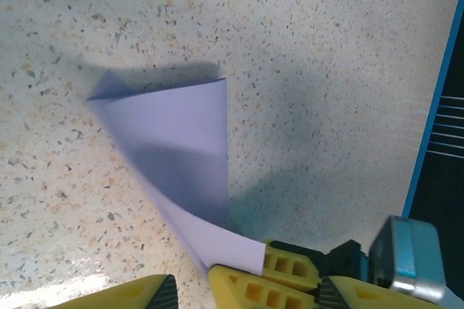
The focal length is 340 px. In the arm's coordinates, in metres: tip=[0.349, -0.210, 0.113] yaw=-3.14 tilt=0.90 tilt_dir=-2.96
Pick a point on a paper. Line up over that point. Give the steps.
Paper: pixel (170, 132)
Spot straight below the gripper: (75, 195)
Gap right in the picture ≈ 0.054 m
Gap up in the picture ≈ 0.020 m
Picture right, in the arm's axes = (cos(yaw), sin(yaw)) = (cos(-3.14), sin(-3.14)) = (-1.000, -0.002)
Picture up, in the arm's axes = (-sin(yaw), cos(yaw)) = (0.002, -1.000)
Move = gap right * picture right + gap up * picture up = 0.054 * (-1.000, -0.002) + 0.020 * (0.002, -1.000) = (-0.054, -0.020) m
Target = tip + move = (0.349, -0.210) + (-0.054, -0.020) = (0.295, -0.230) m
Length of the move = sqrt((-0.054)^2 + (-0.020)^2) = 0.058 m
Lined up before moving (within 0.02 m)? 0.058 >= 0.02, so no
